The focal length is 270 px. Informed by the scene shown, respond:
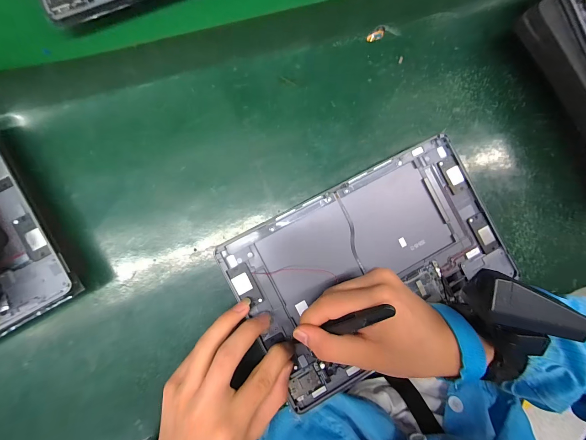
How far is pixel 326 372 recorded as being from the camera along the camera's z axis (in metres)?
0.245

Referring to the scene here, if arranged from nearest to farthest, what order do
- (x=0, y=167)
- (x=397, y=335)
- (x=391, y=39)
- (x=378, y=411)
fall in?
(x=397, y=335) → (x=0, y=167) → (x=391, y=39) → (x=378, y=411)

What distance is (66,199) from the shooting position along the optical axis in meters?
0.257

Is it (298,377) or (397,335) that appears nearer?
(397,335)

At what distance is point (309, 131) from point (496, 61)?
9.40 inches

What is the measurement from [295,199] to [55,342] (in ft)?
0.862

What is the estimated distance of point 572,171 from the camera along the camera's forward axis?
0.301 meters

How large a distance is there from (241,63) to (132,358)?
311mm

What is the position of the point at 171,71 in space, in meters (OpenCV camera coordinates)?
(-0.123, -0.151, 0.270)

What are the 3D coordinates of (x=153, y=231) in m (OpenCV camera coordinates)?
(-0.139, 0.012, 0.265)

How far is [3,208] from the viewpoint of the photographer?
0.227 m

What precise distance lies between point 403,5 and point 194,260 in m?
0.357

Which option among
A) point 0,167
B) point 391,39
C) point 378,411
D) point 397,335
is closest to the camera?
point 397,335

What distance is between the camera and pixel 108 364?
25.2 centimetres

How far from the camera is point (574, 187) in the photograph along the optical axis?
0.303 metres

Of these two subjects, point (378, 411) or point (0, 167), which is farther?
point (378, 411)

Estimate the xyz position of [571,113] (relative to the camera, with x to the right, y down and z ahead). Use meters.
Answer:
(0.289, -0.111, 0.277)

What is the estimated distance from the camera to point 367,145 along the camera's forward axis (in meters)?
0.288

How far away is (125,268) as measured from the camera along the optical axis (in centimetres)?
26.0

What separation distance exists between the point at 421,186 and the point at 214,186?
8.27 inches

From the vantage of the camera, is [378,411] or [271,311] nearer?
[271,311]

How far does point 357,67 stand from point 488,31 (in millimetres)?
164

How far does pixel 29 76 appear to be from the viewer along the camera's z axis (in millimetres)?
252
